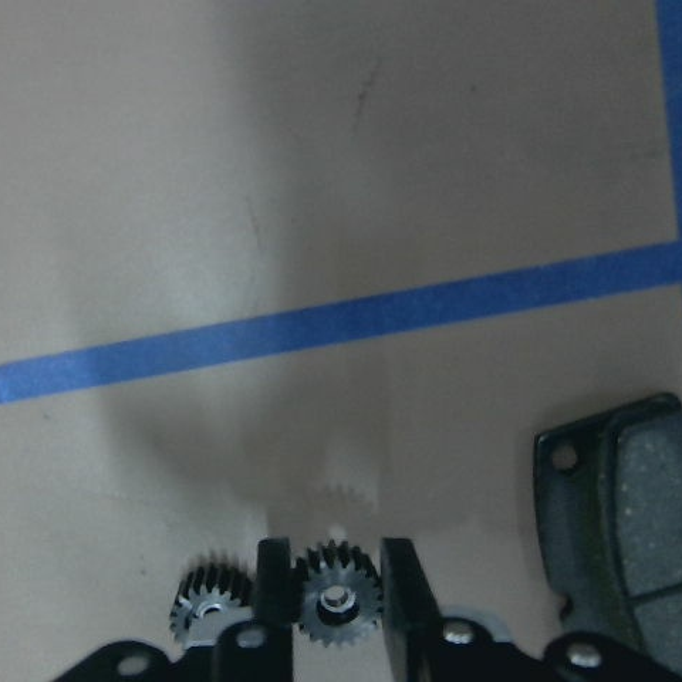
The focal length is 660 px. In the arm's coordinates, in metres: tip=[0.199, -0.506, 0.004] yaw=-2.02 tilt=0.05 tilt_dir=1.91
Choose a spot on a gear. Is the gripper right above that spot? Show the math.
Gear: at (341, 583)
Where the gripper would land: (334, 579)
Error right in the image ≈ 0.001 m
Error up in the image ≈ 0.005 m
Image right, in the arm's axes = (cos(yaw), sin(yaw)) = (cos(-2.02), sin(-2.02)) = (-0.434, -0.901)
Image up, in the arm's axes = (-sin(yaw), cos(yaw)) = (0.901, -0.434)
Move = error right × image right + error up × image up = 0.001 × (-0.434, -0.901) + 0.005 × (0.901, -0.434) = (0.004, -0.003) m
Target = tip + move = (0.199, -0.506) + (0.004, -0.003) = (0.203, -0.509) m
Distance to move = √(0.004² + (-0.003)²) = 0.005 m
Lined up (within 0.02 m)? 0.005 < 0.02, so yes
